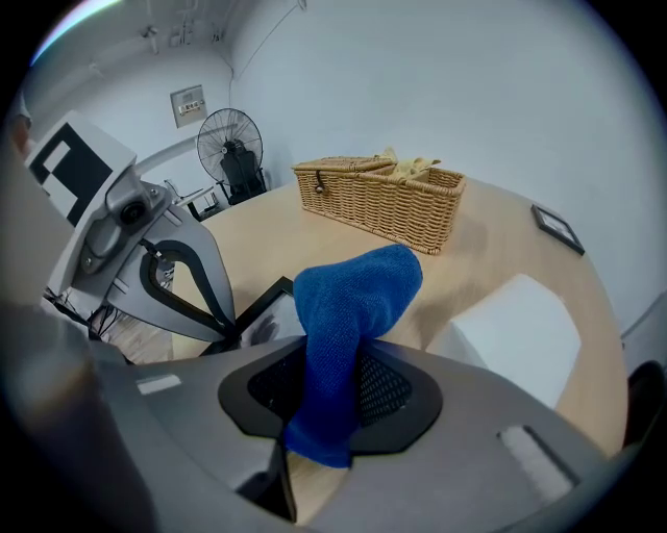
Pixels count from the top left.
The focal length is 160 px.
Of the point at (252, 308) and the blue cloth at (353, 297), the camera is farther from the point at (252, 308).
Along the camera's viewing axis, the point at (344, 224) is 28 cm out.
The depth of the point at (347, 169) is 21 cm.
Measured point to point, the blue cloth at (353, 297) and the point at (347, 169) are 20 cm apart.
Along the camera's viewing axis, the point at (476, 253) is 19 cm out.
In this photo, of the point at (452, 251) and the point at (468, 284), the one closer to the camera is the point at (468, 284).
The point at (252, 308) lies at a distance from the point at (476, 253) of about 30 cm.
